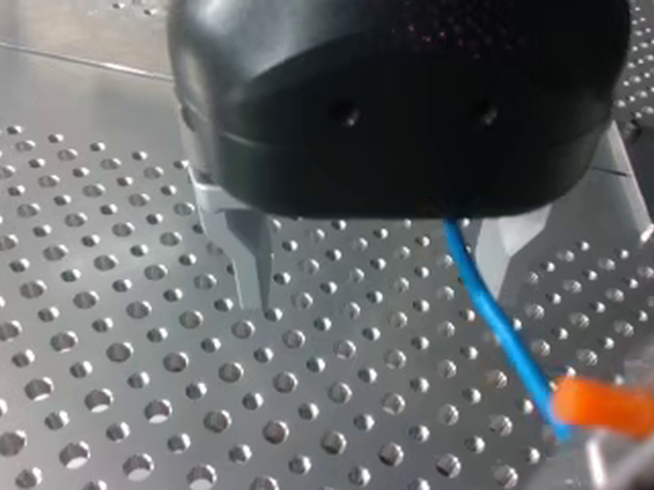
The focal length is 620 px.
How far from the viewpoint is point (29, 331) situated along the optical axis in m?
0.223

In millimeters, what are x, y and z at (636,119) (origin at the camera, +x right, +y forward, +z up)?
(199, 403, 81)

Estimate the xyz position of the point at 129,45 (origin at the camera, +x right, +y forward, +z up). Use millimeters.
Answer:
(-115, 370, 116)

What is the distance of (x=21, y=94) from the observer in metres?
0.320

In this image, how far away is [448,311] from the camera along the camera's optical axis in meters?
0.260

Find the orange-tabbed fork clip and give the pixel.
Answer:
(610, 405)

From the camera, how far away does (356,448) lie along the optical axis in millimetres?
210

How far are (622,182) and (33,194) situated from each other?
30.2 cm

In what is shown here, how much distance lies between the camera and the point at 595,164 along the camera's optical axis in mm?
358

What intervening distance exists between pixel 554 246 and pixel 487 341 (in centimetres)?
7.8

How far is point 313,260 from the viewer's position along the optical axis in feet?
0.885

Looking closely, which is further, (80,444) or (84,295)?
(84,295)

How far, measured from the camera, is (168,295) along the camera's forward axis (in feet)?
0.807

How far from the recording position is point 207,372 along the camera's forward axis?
0.222 meters

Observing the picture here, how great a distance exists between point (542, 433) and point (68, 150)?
0.793ft

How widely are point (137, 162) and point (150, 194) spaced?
0.080 feet

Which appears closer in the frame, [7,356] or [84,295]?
[7,356]
